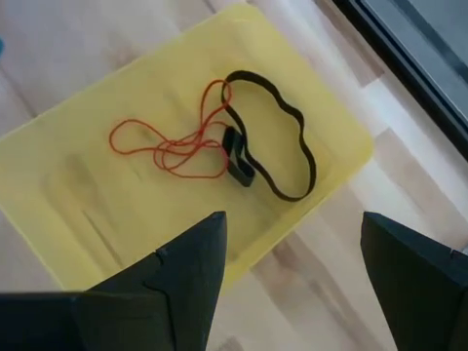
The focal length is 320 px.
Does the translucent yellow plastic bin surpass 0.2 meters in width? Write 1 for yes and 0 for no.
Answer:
1
